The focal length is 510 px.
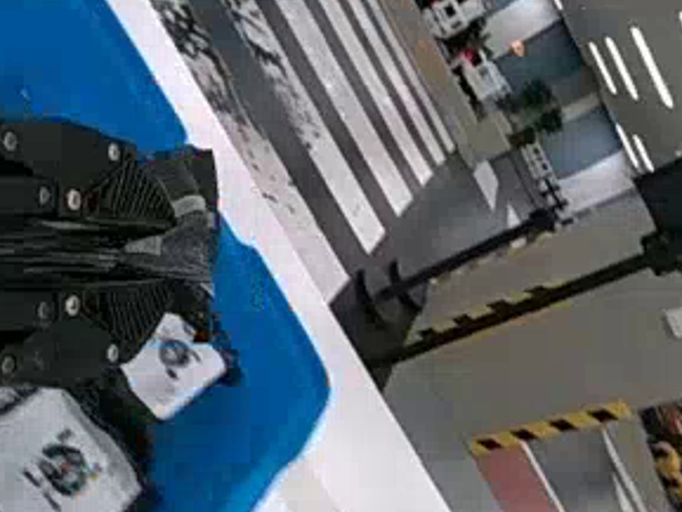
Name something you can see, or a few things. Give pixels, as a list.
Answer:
- black packet (194,197)

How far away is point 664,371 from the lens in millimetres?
2219

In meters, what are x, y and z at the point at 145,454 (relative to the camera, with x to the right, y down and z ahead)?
(-0.096, 0.098, 0.249)

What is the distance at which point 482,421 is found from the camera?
258.1cm

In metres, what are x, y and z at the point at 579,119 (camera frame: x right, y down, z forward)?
(5.479, -3.156, 11.732)

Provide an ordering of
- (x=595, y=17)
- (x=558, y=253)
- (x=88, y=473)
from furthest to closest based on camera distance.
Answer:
1. (x=595, y=17)
2. (x=558, y=253)
3. (x=88, y=473)

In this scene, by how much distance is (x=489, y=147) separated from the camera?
7099 mm

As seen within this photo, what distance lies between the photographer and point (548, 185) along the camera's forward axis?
40.290 ft

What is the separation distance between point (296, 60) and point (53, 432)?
118.20 inches

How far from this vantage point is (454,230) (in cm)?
448.6

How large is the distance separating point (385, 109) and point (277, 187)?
2304 millimetres

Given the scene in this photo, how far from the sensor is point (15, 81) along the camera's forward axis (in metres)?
0.337

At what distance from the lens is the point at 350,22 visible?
4499mm

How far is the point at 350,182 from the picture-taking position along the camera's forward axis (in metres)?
2.872

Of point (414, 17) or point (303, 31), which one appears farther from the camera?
point (414, 17)

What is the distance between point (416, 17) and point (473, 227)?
3.854 meters

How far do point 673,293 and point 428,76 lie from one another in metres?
5.430

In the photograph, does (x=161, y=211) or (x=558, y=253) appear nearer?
(x=161, y=211)
